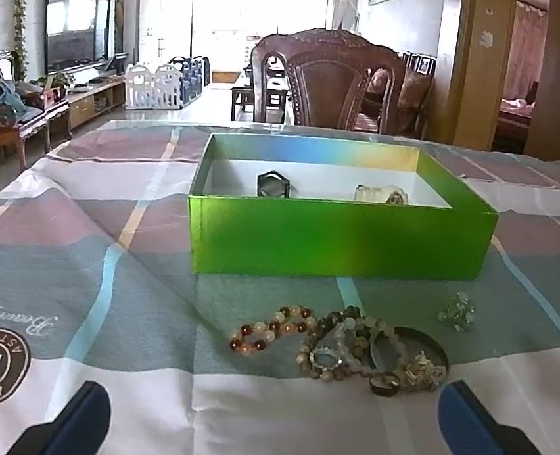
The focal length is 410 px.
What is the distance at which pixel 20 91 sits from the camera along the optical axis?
2.803 m

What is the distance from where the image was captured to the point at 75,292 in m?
0.303

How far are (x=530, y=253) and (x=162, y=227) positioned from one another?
0.438m

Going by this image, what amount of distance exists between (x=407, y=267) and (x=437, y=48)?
9.386 ft

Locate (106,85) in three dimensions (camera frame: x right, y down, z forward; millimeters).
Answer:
(-2017, -1708, 4245)

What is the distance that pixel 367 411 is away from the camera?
8.85 inches

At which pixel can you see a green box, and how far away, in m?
(342, 246), 0.338 m

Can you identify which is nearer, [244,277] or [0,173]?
[244,277]

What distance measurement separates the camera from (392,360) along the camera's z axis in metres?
0.267

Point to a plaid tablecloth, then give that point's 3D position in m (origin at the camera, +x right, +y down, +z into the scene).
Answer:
[9, 278], at (-0.250, 0.041, 0.311)

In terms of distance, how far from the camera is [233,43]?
5501mm

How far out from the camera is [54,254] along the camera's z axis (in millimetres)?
353

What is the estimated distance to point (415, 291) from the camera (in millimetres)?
345

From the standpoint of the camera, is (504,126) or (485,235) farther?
(504,126)

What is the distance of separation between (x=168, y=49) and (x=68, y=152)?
5.628m

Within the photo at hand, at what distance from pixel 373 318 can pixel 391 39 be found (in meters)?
4.138

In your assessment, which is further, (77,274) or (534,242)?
(534,242)

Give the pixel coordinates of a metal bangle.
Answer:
[439,358]

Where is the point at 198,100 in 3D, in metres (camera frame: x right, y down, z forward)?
(-1.083, -1.723, 5.176)

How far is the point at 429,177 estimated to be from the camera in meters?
0.486
